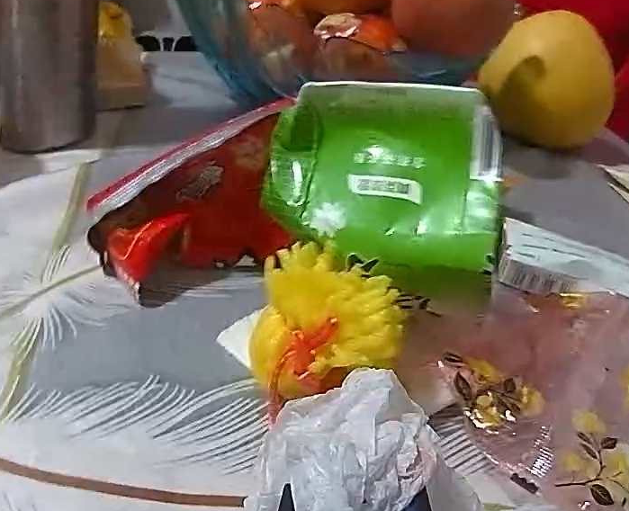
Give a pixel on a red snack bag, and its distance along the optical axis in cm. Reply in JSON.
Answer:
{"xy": [184, 209], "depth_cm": 22.3}

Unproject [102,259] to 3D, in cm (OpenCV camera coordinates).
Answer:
(-8.9, -0.1, 22.2)

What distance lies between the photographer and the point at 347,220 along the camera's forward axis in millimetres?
178

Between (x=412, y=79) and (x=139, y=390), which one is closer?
(x=139, y=390)

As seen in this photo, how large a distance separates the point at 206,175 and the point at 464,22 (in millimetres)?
204

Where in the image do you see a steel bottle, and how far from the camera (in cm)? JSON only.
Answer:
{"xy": [45, 2], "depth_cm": 27.8}

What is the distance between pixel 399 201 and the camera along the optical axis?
0.575ft

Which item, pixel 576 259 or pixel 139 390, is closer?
pixel 139 390

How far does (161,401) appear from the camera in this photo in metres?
0.174

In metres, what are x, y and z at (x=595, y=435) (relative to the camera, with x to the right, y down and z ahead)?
(0.085, 0.052, 0.145)

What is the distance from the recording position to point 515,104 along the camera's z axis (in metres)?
0.435

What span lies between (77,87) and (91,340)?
0.661ft

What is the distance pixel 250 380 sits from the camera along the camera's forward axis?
18.8 centimetres

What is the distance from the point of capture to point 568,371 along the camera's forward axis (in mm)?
162

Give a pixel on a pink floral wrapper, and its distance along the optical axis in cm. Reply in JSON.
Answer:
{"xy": [571, 407], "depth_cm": 15.0}

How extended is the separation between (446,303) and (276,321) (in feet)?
0.183

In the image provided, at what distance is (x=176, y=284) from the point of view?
225 mm

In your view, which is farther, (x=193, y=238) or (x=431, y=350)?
(x=193, y=238)

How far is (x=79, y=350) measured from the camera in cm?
18.7

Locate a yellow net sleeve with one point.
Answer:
[328,326]

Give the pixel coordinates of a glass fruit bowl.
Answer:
(229, 29)

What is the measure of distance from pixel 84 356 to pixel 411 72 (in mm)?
274

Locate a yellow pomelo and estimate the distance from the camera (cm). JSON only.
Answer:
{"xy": [549, 78], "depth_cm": 41.2}
